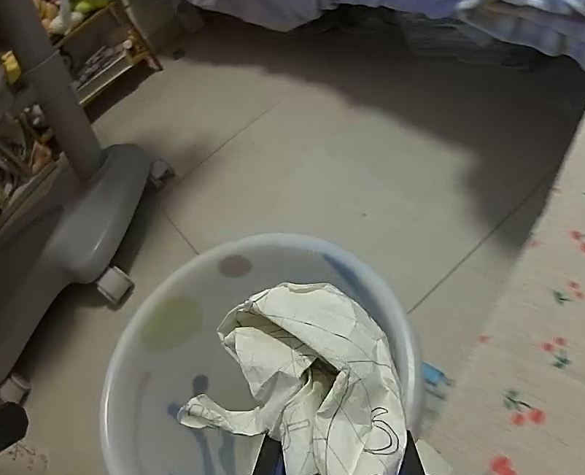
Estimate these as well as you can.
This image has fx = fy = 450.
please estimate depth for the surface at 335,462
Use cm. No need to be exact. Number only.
9
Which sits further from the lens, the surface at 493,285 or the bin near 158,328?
surface at 493,285
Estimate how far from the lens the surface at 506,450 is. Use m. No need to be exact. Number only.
0.14
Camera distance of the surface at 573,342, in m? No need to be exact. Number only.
0.16
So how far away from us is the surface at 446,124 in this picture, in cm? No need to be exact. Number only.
74
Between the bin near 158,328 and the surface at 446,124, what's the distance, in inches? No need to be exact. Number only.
25
